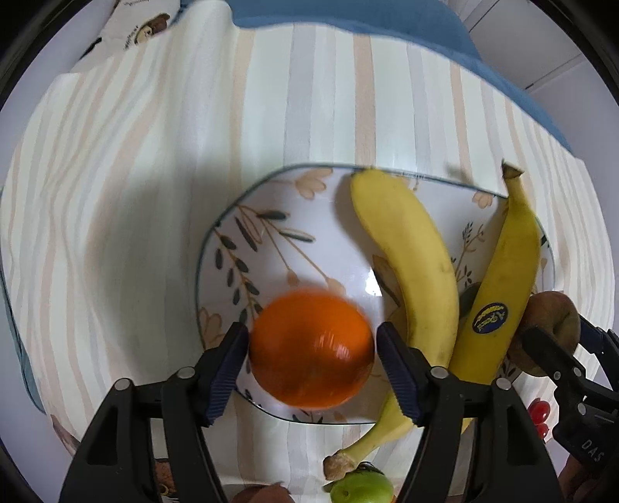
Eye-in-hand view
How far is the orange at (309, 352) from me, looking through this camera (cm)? 9.1
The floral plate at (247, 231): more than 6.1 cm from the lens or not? yes
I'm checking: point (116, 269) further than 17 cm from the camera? no
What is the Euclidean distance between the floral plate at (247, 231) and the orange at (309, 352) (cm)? 7.1
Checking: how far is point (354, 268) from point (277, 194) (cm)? 5.9
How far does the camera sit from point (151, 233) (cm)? 11.4
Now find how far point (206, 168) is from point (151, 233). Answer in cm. 5.0
